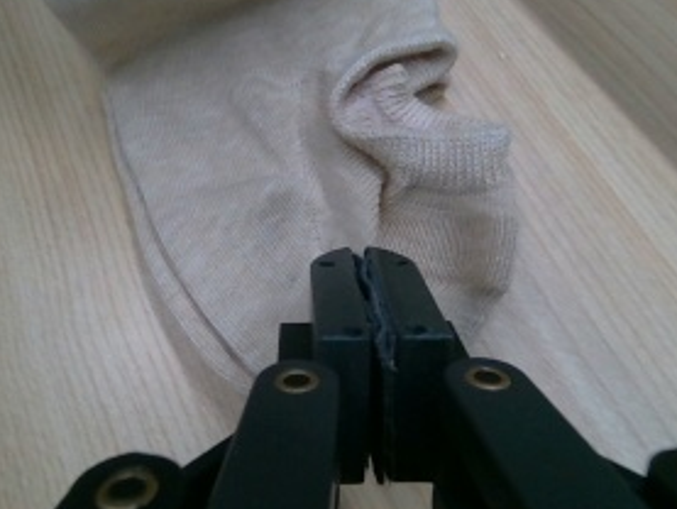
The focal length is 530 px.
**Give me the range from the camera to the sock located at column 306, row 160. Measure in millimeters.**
116 mm.

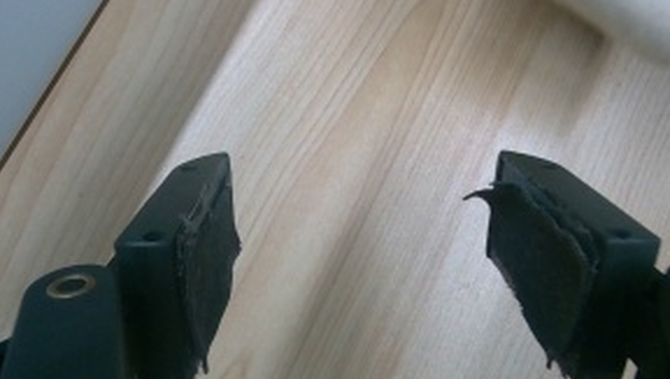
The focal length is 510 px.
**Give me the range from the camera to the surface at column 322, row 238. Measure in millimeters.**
158 mm.

